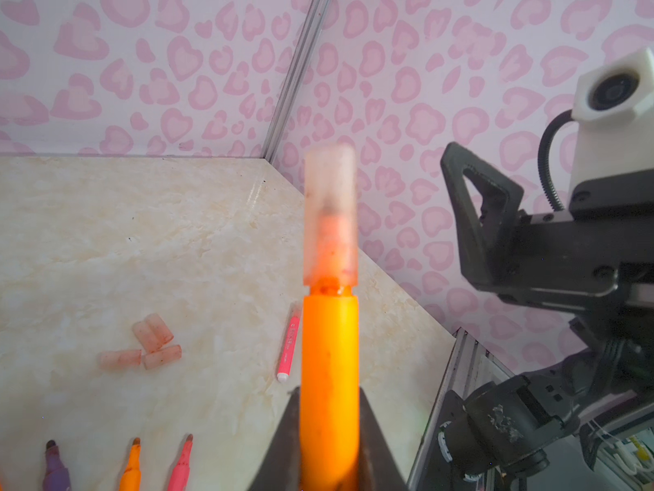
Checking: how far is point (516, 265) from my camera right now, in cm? 16.7 centimeters
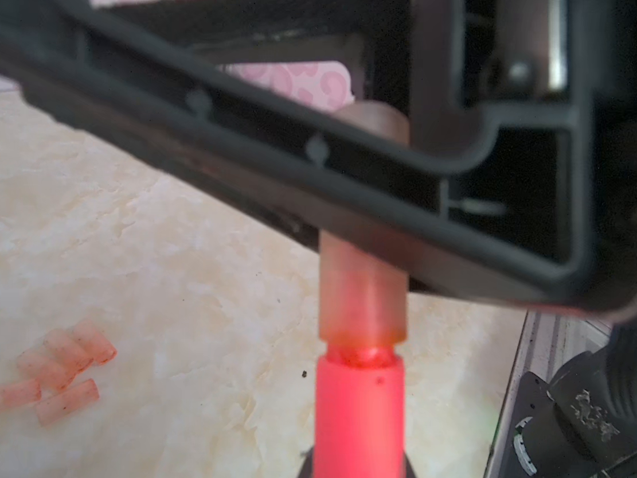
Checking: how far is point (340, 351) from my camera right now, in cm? 6.2 centimeters
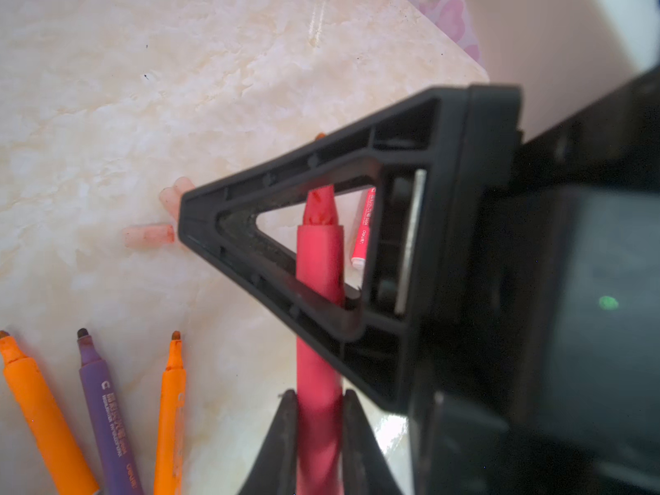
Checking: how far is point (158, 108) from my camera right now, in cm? 28.5 centimeters
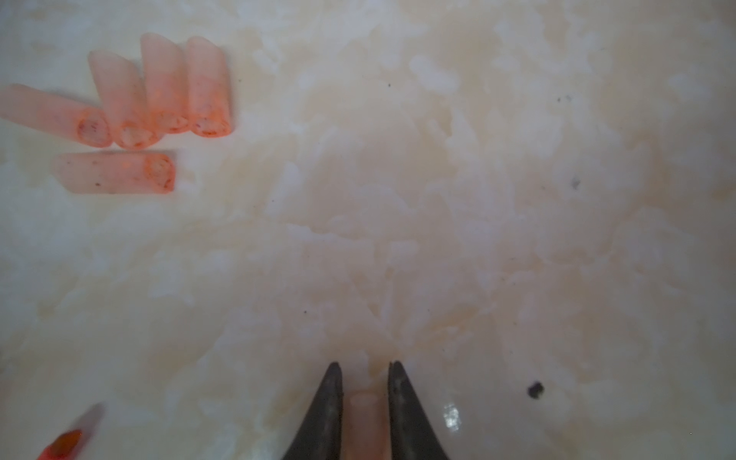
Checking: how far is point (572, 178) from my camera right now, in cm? 11.8 centimeters
